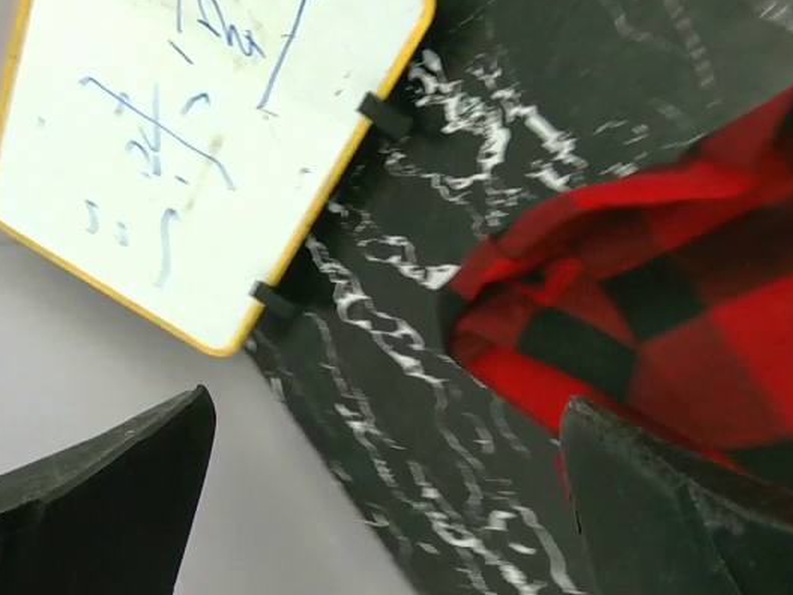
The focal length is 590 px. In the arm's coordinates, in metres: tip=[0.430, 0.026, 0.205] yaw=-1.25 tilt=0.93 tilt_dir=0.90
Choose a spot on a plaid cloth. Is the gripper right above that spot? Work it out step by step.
Plaid cloth: pixel (696, 293)
Spot straight below the gripper: (610, 330)
Error right in the image ≈ 0.060 m
Error up in the image ≈ 0.029 m
Image right, in the arm's axes = (cos(yaw), sin(yaw)) = (cos(-1.25), sin(-1.25)) = (0.315, -0.949)
Image up, in the arm's axes = (-sin(yaw), cos(yaw)) = (0.949, 0.315)
Move = error right * image right + error up * image up = 0.060 * (0.315, -0.949) + 0.029 * (0.949, 0.315) = (0.046, -0.048) m
Target = tip + move = (0.430, 0.026) + (0.046, -0.048) = (0.476, -0.022) m
Length of the move = sqrt(0.046^2 + (-0.048)^2) = 0.066 m
Lined up (within 0.02 m)? 0.066 >= 0.02, so no
